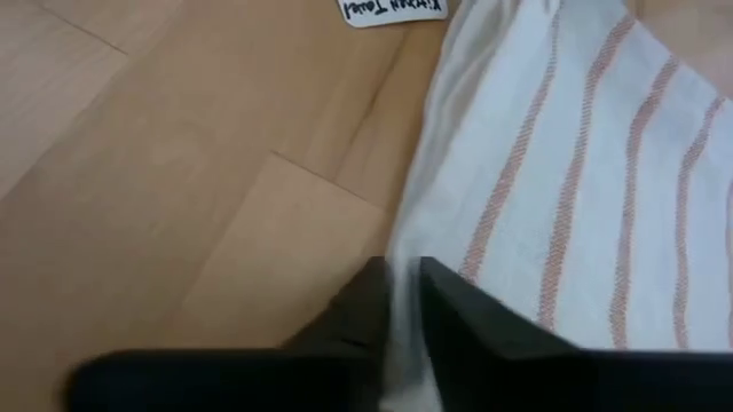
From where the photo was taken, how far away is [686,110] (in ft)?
0.668

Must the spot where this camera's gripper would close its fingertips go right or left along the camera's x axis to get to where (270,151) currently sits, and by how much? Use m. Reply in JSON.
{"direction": "left", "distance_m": 0.041}

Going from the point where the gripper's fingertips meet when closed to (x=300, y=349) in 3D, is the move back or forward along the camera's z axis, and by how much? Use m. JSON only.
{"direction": "back", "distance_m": 0.055}

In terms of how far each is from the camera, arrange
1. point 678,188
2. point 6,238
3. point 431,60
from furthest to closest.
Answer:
point 678,188
point 431,60
point 6,238

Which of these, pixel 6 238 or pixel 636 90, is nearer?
pixel 6 238

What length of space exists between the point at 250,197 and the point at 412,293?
0.056m

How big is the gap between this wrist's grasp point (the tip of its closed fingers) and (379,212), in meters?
0.022

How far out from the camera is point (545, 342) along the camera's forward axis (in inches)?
2.36

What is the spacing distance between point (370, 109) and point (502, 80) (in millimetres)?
57

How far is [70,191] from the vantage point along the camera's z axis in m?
0.092

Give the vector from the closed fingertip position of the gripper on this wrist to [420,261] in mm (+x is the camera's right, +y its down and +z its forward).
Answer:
(5, -3, -2)

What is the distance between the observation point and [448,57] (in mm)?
145

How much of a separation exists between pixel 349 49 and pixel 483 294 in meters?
0.101

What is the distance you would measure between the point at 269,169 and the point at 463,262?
70 millimetres

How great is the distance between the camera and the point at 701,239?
0.590ft

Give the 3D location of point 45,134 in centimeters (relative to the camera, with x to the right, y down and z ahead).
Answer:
(-8.3, -1.9, 9.4)

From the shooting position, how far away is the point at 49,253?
8.8 cm

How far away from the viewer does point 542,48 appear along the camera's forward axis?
16.3 cm

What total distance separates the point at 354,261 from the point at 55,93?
94 millimetres

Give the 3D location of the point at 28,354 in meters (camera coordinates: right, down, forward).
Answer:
(-0.076, 0.032, 0.081)

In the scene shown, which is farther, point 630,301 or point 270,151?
point 630,301

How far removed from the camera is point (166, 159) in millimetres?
103

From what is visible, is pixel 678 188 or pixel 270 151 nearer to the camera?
pixel 270 151

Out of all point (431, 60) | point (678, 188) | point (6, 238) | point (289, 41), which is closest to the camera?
point (6, 238)

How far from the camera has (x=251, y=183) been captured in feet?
0.359

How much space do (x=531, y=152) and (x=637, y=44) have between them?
11.3cm

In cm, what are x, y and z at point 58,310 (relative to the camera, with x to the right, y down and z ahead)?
(-7.2, 2.4, 8.5)
